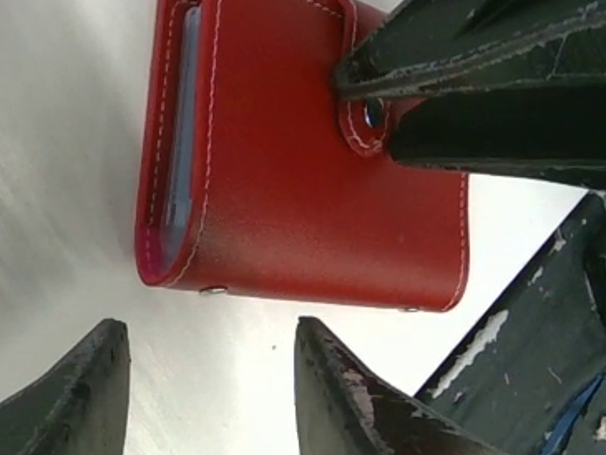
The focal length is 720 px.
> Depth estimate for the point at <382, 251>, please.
The point at <382, 251> sits about 19.2 cm away.
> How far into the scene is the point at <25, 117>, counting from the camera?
Depth: 14.8 cm.
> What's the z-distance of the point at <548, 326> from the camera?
Maybe 28.4 cm.
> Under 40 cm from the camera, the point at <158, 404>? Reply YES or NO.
YES
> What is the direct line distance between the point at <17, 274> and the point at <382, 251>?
My estimate is 9.3 cm.
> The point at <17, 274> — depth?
14.7 cm or so.
